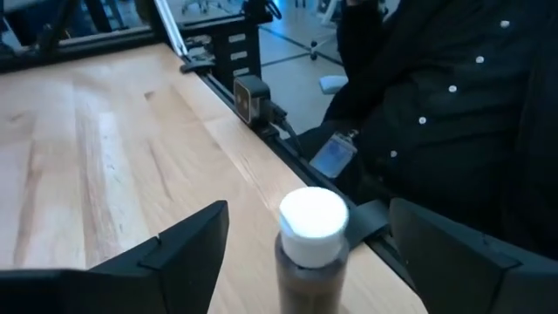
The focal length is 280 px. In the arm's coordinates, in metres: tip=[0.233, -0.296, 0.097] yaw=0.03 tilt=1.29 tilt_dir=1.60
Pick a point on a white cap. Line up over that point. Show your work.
White cap: at (311, 249)
Where the gripper would land: (307, 212)
Gap right in the picture ≈ 0.001 m
Gap up in the picture ≈ -0.010 m
Picture right, in the arm's axes = (cos(yaw), sin(yaw)) = (cos(0.03), sin(0.03)) = (1.000, 0.030)
Picture up, in the arm's axes = (-sin(yaw), cos(yaw)) = (-0.030, 1.000)
Move = gap right × picture right + gap up × picture up = 0.001 × (1.000, 0.030) + (-0.010) × (-0.030, 1.000) = (0.001, -0.010) m
New position = tip + move = (0.233, -0.296) + (0.001, -0.010) = (0.234, -0.306) m
Distance to move = √(0.001² + (-0.010)²) = 0.010 m
Lined up to begin with (within 0.02 m)? 0.010 < 0.02, so yes
